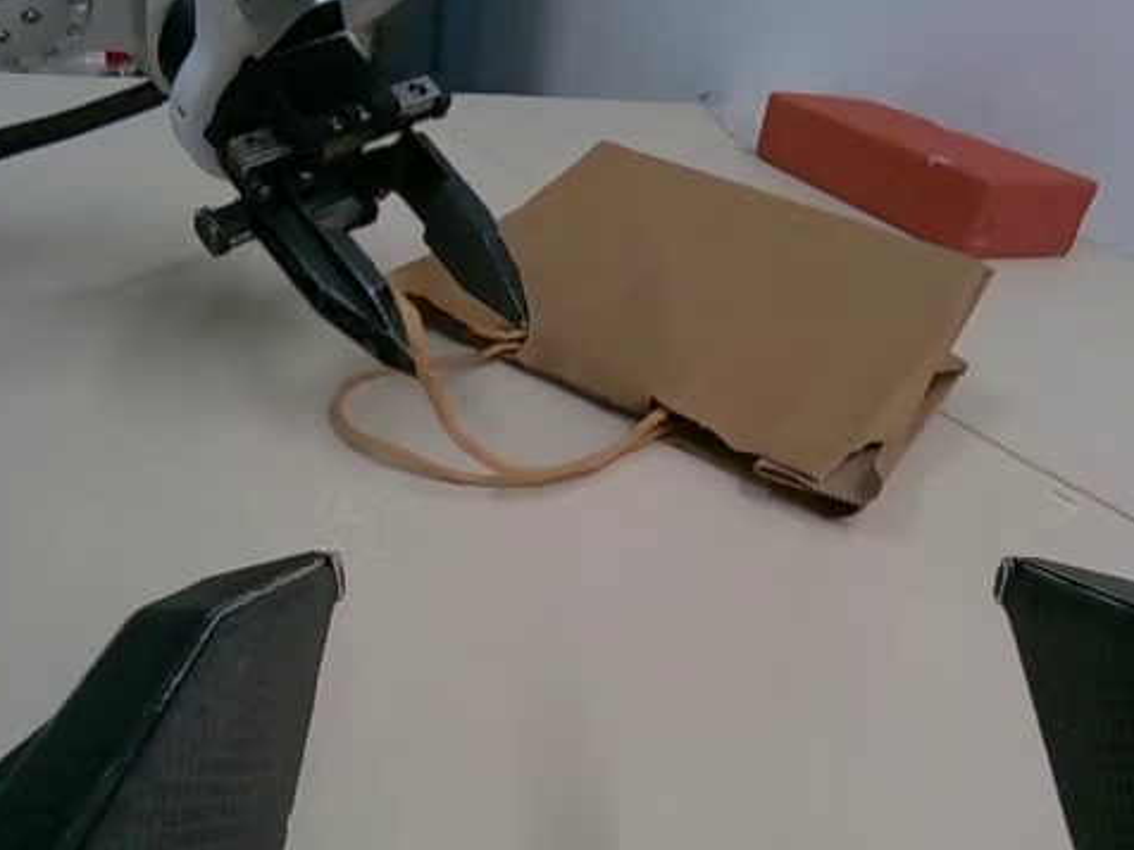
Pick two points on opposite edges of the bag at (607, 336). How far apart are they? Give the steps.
True span ≈ 19.6 cm
Edges: (398, 272), (915, 432)
Apparent span = √((915 - 398)² + (432 - 272)²) = 541 px
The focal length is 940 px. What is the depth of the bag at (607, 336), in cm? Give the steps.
Depth = focal length · true span / apparent span = 940 · 19.6 / 541 = 34.1 cm
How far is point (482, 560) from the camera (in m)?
0.251
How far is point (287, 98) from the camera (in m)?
0.275
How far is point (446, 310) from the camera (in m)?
0.347
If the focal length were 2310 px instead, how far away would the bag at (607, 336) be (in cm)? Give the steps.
Depth = focal length · true span / apparent span = 2310 · 19.6 / 541 = 83.7 cm
